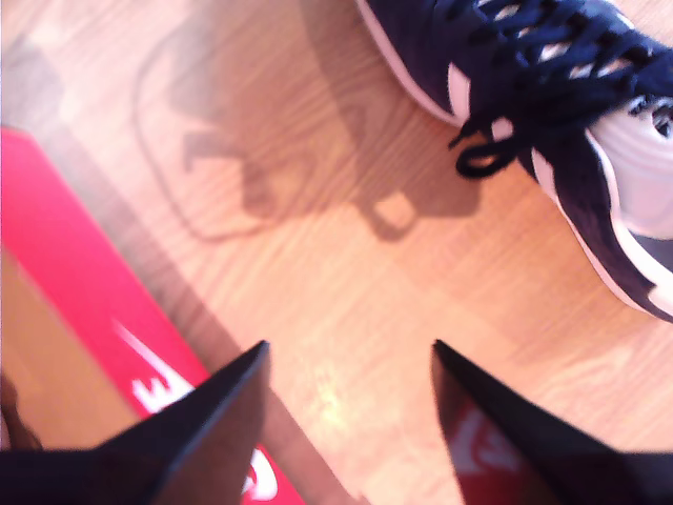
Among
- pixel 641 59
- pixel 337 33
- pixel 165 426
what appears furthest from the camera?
pixel 337 33

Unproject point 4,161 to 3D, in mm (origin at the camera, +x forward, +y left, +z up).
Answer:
(228, 161, 43)

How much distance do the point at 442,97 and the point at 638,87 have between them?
0.276 feet

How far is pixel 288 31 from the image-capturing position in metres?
0.268

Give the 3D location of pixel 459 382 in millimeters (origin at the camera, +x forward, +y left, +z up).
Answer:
(106, -26, -29)

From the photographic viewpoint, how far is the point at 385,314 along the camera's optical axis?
27.5 centimetres

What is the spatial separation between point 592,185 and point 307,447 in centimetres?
20.4

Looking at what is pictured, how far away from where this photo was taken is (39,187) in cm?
24.2

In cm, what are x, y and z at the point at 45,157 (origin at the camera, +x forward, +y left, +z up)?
(27.1, 16.7, 5.4)

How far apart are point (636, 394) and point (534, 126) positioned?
179 millimetres

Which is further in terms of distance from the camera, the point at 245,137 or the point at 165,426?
the point at 245,137

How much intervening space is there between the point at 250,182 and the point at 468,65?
131 mm

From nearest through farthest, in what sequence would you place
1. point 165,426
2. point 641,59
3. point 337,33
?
point 165,426, point 641,59, point 337,33

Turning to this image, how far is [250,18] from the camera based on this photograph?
0.268 metres

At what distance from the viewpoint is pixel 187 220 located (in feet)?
0.897

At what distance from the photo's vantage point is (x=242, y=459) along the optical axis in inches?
4.20

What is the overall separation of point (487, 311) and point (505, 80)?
0.430ft

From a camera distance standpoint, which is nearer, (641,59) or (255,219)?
(641,59)

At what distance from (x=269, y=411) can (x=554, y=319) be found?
172 mm

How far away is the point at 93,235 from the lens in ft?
0.859

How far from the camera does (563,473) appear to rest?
0.226 ft

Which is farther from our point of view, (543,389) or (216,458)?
(543,389)

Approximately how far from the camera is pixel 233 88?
0.270 m
